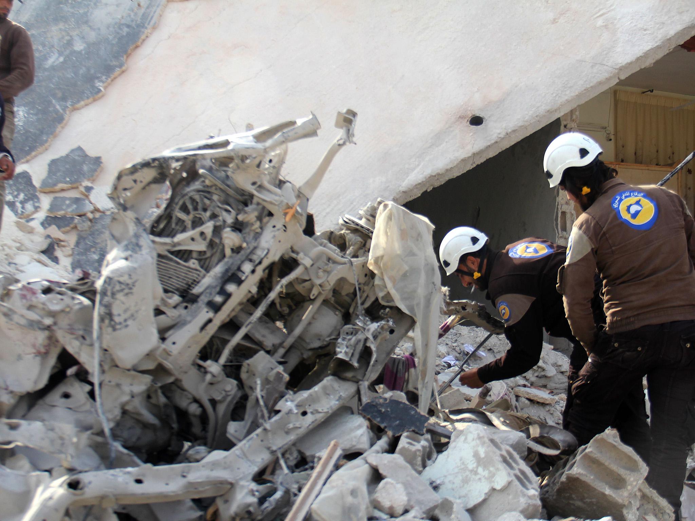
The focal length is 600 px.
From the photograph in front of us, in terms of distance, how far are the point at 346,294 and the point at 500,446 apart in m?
0.95

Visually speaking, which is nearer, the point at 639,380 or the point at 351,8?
the point at 639,380

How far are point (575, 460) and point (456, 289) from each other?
17.8ft

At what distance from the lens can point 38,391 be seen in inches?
88.4

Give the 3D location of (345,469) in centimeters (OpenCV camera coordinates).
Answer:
(-1, 74, 212)

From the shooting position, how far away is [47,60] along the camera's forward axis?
5.31m

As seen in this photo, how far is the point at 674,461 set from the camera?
271 centimetres

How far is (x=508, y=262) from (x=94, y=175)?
3.37 meters

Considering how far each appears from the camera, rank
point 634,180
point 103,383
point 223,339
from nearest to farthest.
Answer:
point 103,383, point 223,339, point 634,180

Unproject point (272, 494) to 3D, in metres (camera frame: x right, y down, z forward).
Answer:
(-0.27, 0.84, 2.15)

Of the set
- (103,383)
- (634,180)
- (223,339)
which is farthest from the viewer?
(634,180)

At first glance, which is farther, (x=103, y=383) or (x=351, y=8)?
(x=351, y=8)

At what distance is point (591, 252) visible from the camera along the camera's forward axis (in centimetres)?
275

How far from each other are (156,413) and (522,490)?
1432mm

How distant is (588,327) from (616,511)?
86cm

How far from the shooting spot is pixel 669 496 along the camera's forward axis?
2727mm

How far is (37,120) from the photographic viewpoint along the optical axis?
5.00 meters

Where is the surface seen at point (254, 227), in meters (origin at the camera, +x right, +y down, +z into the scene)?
(-0.39, -0.14, 2.52)

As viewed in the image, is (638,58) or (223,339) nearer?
(223,339)

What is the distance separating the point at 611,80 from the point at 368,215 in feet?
9.77

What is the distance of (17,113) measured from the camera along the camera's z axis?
5.05m

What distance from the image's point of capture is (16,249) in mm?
4438

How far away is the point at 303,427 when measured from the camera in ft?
7.75
